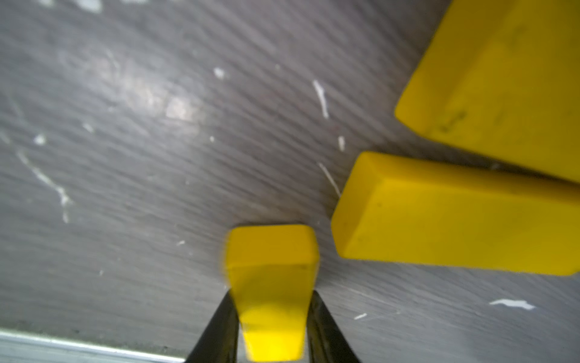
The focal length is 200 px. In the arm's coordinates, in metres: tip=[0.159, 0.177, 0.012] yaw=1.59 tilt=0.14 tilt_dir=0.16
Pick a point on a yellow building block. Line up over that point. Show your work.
Yellow building block: at (417, 210)
Where the gripper would land: (283, 298)
Error right in the image: about 0.033 m
Error up in the image: about 0.060 m
Image right, in the arm's axes = (cos(yaw), sin(yaw)) = (cos(1.59), sin(1.59)) = (-0.019, 1.000)
Image up, in the arm's axes = (-sin(yaw), cos(yaw)) = (-1.000, -0.019)
Move = error right * image right + error up * image up = 0.033 * (-0.019, 1.000) + 0.060 * (-1.000, -0.019) = (-0.061, 0.032) m
New position = tip + move = (0.159, 0.177) + (-0.061, 0.032) = (0.098, 0.209) m
Length of the move = sqrt((-0.061)^2 + 0.032^2) = 0.069 m
Lined up already (within 0.02 m)? 0.069 >= 0.02, so no
